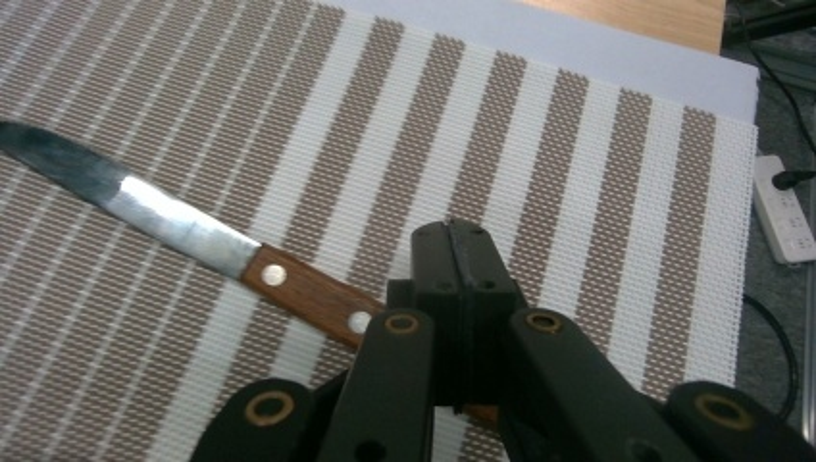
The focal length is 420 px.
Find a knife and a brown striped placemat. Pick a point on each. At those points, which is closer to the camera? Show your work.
Knife: at (331, 305), depth ≈ 11.3 cm
Brown striped placemat: at (337, 128), depth ≈ 13.8 cm
Comparison: 11.3 < 13.8
Answer: knife
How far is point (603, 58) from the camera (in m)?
0.150
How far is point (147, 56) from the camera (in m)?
0.144
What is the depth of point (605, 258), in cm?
12.9
